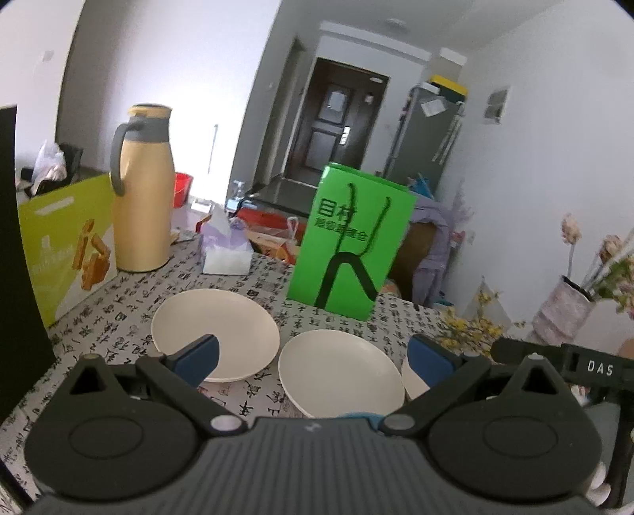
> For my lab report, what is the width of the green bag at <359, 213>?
0.176 m
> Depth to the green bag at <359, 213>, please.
0.535 m
